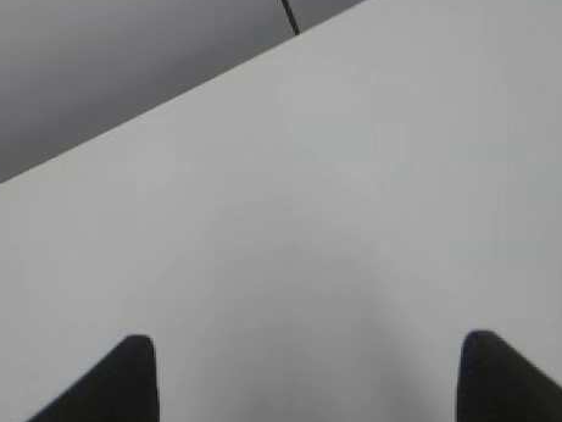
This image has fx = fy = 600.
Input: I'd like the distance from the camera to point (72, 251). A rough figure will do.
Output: 15 inches.
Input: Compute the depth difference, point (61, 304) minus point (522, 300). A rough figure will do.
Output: 3 inches.
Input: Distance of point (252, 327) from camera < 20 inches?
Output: Yes.
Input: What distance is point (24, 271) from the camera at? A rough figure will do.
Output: 15 inches.
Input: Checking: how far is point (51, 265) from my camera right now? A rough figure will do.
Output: 15 inches.
